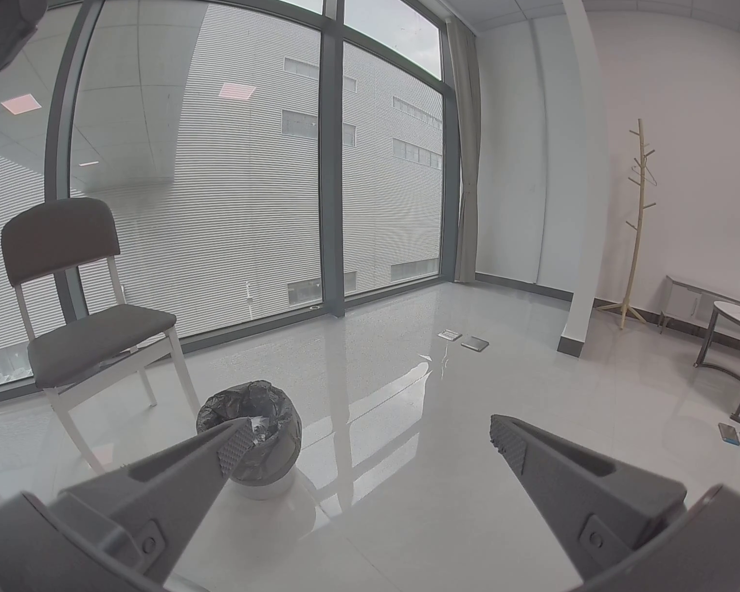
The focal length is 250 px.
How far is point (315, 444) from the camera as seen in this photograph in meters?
0.707

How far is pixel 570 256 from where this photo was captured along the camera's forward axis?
6.631 feet

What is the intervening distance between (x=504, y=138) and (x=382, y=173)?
1480 mm

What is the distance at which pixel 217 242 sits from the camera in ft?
4.055

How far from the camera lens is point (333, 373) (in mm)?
1086

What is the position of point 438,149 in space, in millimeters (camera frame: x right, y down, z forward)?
(712, -1524, 2330)

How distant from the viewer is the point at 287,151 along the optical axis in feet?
4.523

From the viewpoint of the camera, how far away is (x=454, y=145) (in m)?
2.297

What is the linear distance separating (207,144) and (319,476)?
1.563 m

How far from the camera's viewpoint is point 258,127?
1218 mm

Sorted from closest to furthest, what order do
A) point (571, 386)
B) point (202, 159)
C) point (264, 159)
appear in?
point (571, 386) < point (202, 159) < point (264, 159)

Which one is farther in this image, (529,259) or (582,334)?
(529,259)

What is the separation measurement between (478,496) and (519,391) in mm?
549

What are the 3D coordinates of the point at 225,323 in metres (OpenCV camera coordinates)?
(-0.857, 0.160, 1.353)

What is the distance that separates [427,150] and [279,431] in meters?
2.556

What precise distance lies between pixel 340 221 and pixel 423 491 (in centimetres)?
145.6

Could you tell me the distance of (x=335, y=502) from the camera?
52.1 cm

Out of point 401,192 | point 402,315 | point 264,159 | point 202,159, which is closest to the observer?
point 202,159

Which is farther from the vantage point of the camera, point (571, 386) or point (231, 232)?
point (231, 232)

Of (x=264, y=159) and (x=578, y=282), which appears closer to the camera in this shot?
(x=578, y=282)

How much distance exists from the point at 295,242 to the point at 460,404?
1315 millimetres

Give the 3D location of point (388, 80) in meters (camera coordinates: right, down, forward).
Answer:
(0.155, -1.803, 1.705)

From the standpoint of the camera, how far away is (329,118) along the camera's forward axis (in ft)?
4.494
